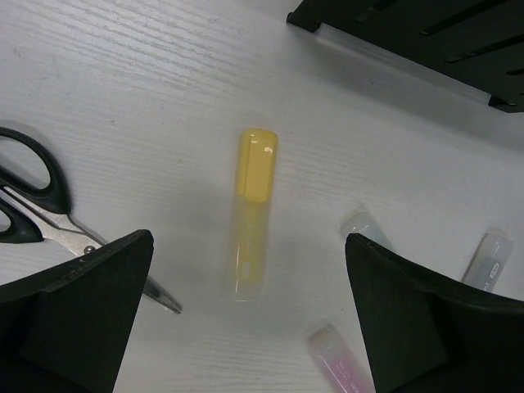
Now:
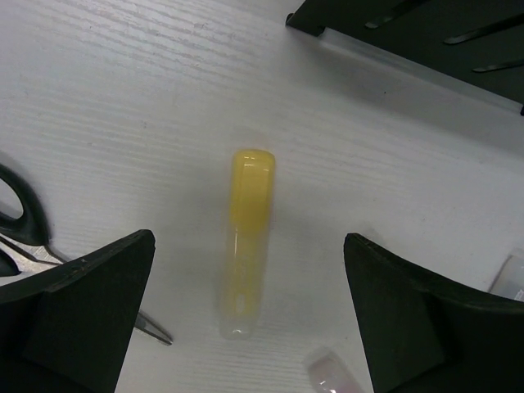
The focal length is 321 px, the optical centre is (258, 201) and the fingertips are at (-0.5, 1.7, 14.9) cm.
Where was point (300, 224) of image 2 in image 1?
[299, 198]
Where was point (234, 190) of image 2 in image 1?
[241, 164]
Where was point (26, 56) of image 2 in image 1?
[60, 42]
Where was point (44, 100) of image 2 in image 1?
[73, 81]
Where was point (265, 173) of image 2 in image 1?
[269, 150]
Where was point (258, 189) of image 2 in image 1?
[263, 164]
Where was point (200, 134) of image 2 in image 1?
[211, 115]
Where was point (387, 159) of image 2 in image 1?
[375, 142]
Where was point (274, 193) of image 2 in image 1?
[276, 169]
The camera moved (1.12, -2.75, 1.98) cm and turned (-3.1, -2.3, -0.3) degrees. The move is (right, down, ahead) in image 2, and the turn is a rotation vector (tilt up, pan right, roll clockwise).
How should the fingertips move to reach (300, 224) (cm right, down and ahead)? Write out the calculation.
Same point in image 1: (299, 198)
Lens distortion: small
With the camera's turn undone = (299, 198) rotated by (3.1, 2.3, 0.3) degrees = (312, 181)
Shift in y = 181 - 224 = -43 px
Pixels from centre = 181 - 201 = -20 px
Depth = (focal length * move down - pixels from centre * move ahead) / shift = (321 * (-2.75) - (-20) * 1.98) / (-43) = (-882.75 - (-39.6)) / (-43) = -843.15 / (-43) = 19.6 cm
Right of the camera = (x - centre x) * depth / focal length = (300 - 258) * 19.6 / 321 = 2.6 cm
Down from the camera = (y - centre y) * depth / focal length = (224 - 201) * 19.6 / 321 = 1.4 cm
From the fingertips = (right, down, depth) - fingertips = (2.6, 1.4, 19.6) - (-0.5, 1.7, 14.9) = (3.1, -0.3, 4.7) cm
Would closing now pinch that exact spot? no
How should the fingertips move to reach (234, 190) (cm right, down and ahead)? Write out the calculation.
Same point in image 1: (241, 164)
Lens distortion: small
With the camera's turn undone = (241, 164) rotated by (3.1, 2.3, 0.3) degrees = (254, 146)
Shift in y = 146 - 190 = -44 px
Pixels from centre = 146 - 201 = -55 px
Depth = (focal length * move down - pixels from centre * move ahead) / shift = (321 * (-2.75) - (-55) * 1.98) / (-44) = (-882.75 - (-108.9)) / (-44) = -773.85 / (-44) = 17.6 cm
Right of the camera = (x - centre x) * depth / focal length = (234 - 258) * 17.6 / 321 = -1.3 cm
Down from the camera = (y - centre y) * depth / focal length = (190 - 201) * 17.6 / 321 = -0.6 cm
From the fingertips = (right, down, depth) - fingertips = (-1.3, -0.6, 17.6) - (-0.5, 1.7, 14.9) = (-0.8, -2.3, 2.7) cm
Would closing now pinch that exact spot? no
